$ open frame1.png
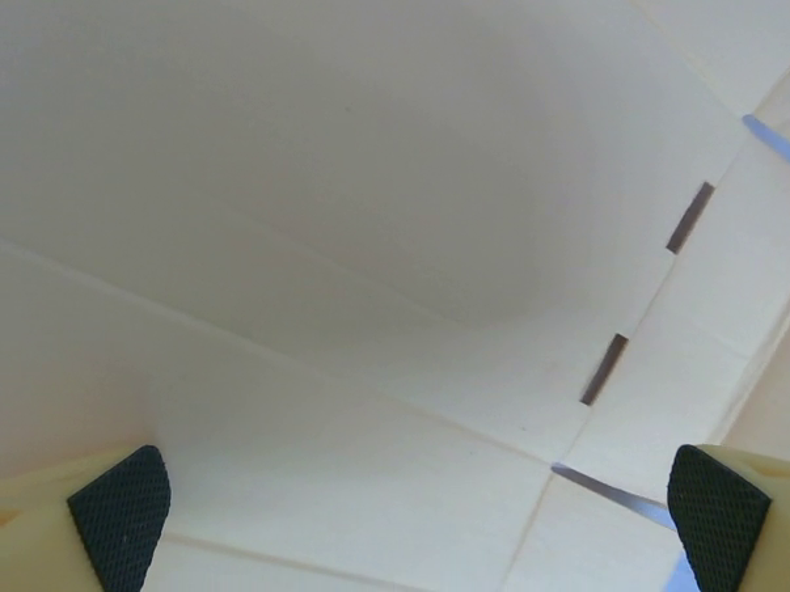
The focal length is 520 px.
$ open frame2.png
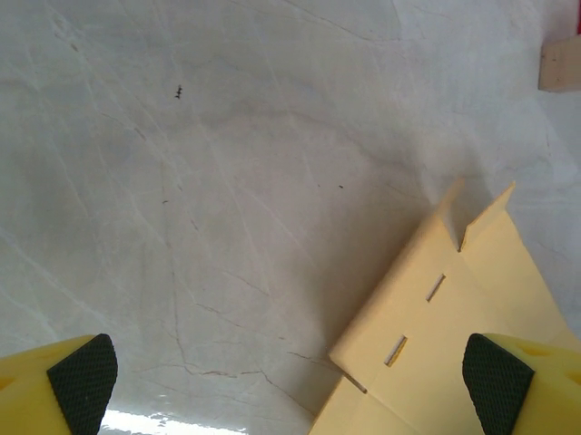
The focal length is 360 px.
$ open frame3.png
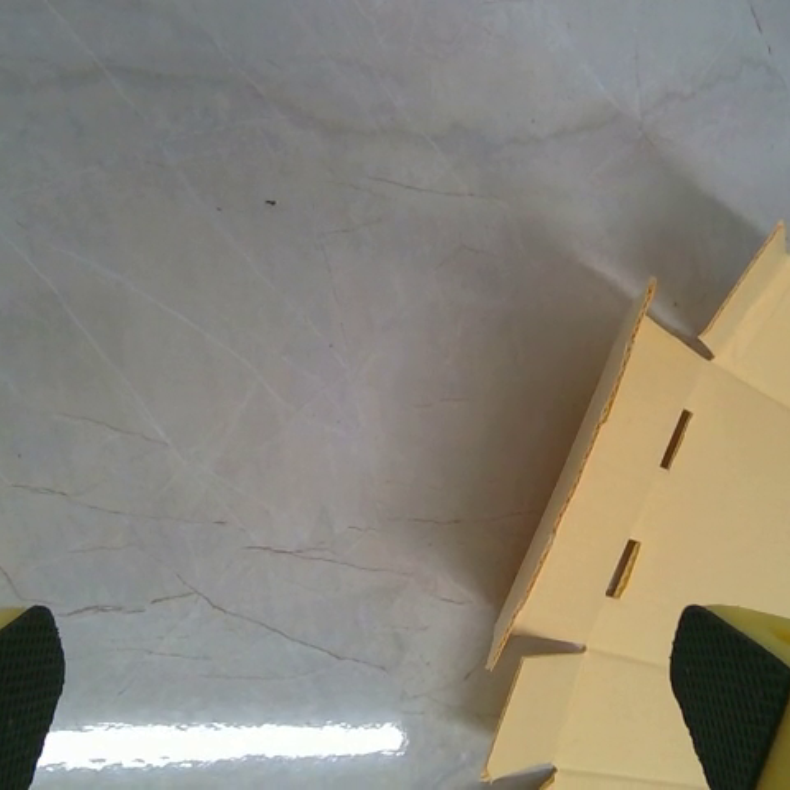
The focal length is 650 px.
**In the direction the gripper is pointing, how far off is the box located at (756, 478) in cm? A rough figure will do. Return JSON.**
{"value_cm": 12}

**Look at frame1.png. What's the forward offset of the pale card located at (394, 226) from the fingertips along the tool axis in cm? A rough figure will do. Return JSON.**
{"value_cm": 4}

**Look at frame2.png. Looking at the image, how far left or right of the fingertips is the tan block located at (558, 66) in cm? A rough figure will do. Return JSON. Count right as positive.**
{"right_cm": 18}

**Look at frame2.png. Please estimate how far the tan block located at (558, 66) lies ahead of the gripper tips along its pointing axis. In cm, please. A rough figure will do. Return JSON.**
{"value_cm": 18}

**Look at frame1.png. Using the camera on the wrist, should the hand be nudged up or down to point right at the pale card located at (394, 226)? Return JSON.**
{"value": "up"}

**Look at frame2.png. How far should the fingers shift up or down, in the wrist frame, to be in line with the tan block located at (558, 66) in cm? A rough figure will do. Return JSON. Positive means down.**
{"down_cm": -6}

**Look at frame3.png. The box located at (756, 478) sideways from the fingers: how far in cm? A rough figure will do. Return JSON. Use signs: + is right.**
{"right_cm": 14}

